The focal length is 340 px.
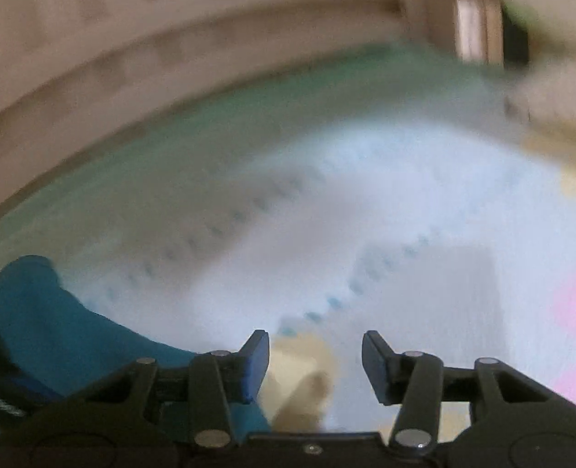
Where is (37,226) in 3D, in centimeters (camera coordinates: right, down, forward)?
(-38.4, -2.2, 41.8)

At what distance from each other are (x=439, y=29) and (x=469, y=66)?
0.27m

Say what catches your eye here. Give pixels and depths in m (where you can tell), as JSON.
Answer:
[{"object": "pants", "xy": [51, 322]}, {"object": "wooden slatted bed rail", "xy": [174, 43], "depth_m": 0.548}]

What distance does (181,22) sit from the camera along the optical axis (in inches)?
21.06

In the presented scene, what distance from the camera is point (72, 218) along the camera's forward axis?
0.40 metres

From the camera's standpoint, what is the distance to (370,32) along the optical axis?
2.413 feet

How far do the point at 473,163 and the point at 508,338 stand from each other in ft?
0.66

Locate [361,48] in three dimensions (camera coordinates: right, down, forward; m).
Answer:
(0.173, -0.467, 0.748)

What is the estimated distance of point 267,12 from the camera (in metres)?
0.60

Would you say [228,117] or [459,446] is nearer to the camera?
[459,446]

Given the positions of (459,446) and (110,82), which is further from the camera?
(110,82)

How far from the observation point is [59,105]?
0.49m

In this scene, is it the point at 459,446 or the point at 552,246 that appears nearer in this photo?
the point at 459,446

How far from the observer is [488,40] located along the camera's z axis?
0.68m

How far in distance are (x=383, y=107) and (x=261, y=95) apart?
0.857 feet

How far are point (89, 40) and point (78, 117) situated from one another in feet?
0.48

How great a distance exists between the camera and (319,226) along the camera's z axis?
0.26 metres

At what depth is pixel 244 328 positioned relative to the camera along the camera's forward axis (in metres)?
0.20
